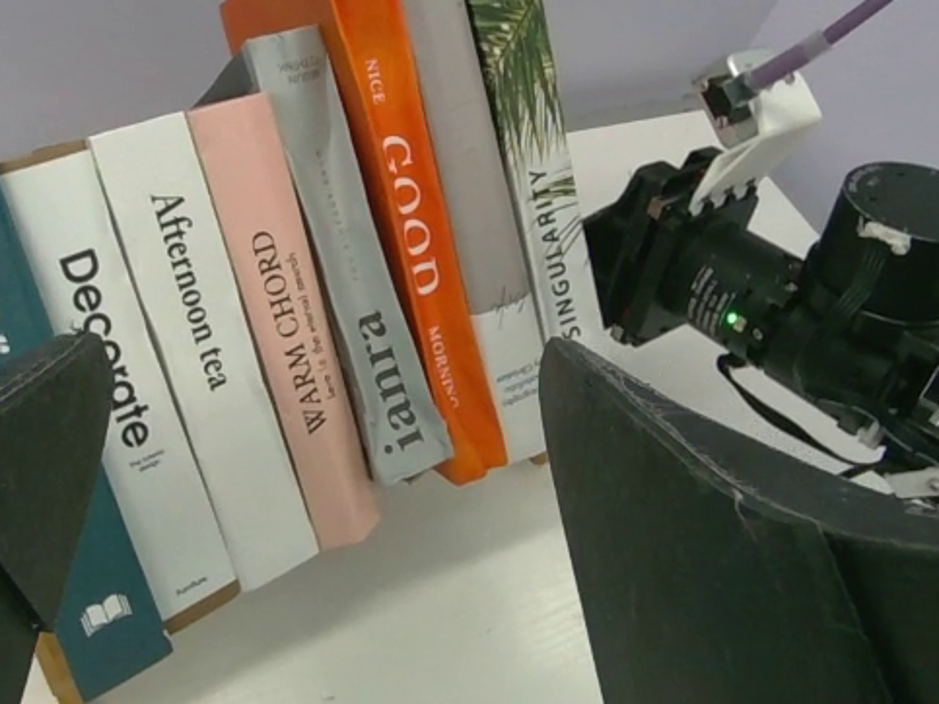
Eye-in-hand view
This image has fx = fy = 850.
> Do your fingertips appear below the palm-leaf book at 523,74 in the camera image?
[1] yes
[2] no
1
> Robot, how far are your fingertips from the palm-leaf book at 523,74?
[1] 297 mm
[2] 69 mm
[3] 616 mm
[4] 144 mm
1
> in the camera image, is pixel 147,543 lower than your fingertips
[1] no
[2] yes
2
